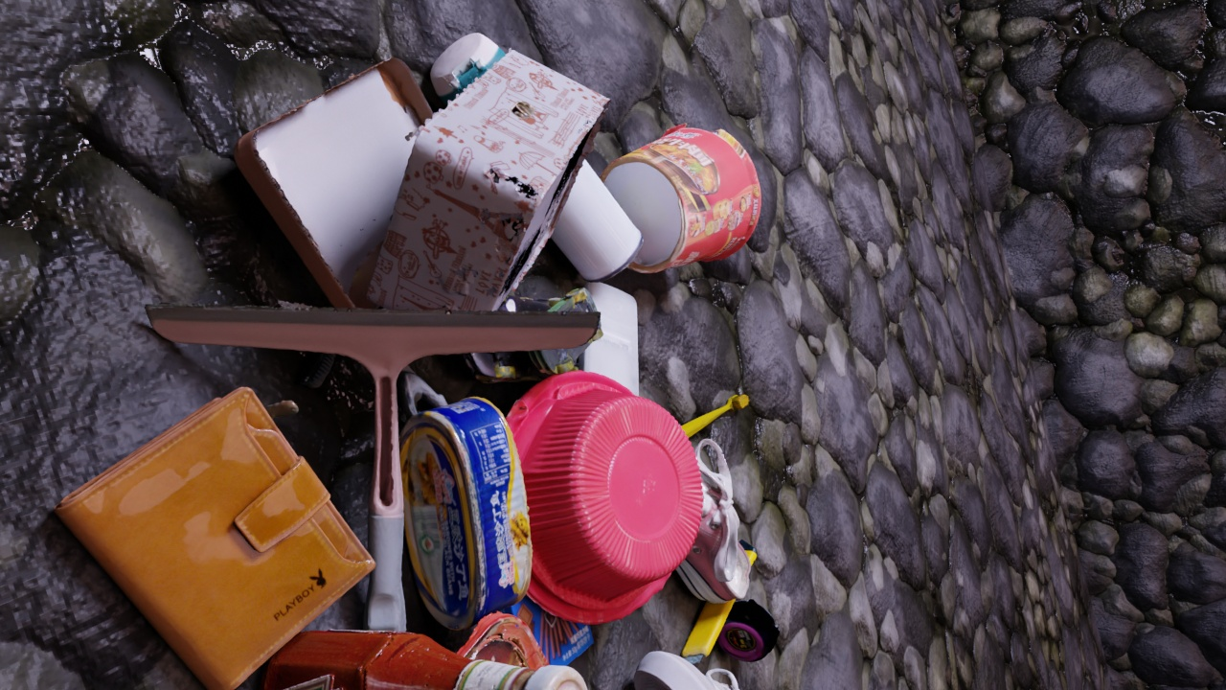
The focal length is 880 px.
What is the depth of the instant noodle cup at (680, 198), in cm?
83.5
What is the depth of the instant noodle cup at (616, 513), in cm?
65.8
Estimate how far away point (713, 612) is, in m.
0.85
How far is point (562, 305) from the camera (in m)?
0.65
